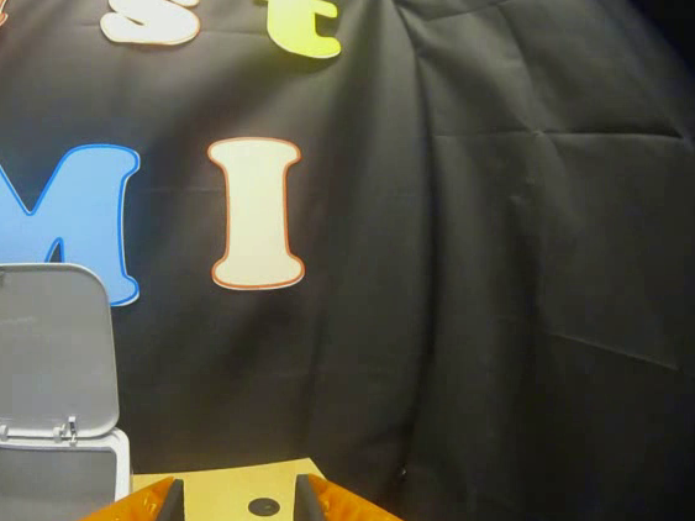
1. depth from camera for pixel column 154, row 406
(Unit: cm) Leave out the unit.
57.5
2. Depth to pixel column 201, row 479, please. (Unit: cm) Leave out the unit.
59.7
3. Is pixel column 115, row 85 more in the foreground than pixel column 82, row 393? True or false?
False
